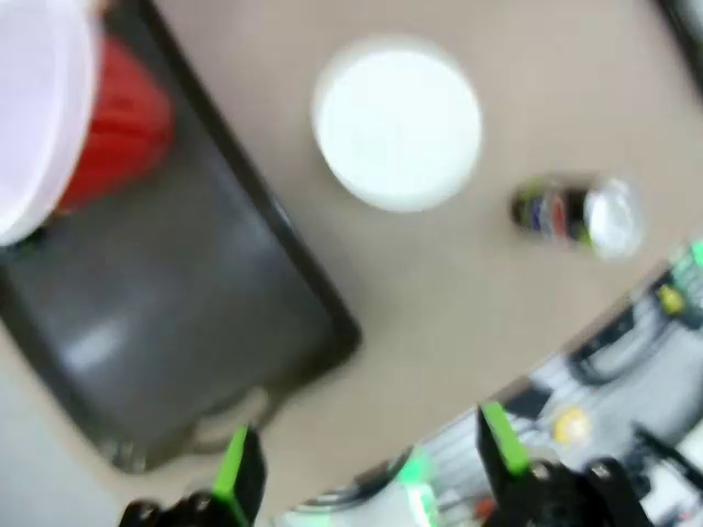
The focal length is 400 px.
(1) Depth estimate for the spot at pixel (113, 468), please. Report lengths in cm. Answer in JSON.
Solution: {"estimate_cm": 31.5}
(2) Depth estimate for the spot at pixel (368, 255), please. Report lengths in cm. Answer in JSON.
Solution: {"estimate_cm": 31.7}
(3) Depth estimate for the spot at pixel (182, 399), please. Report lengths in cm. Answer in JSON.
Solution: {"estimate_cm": 30.9}
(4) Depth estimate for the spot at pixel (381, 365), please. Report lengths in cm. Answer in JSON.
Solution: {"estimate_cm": 34.0}
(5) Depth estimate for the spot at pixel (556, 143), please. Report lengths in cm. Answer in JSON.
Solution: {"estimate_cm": 30.1}
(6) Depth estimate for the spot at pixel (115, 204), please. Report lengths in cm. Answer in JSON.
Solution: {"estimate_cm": 27.0}
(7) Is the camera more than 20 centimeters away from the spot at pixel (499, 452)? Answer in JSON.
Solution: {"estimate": false}
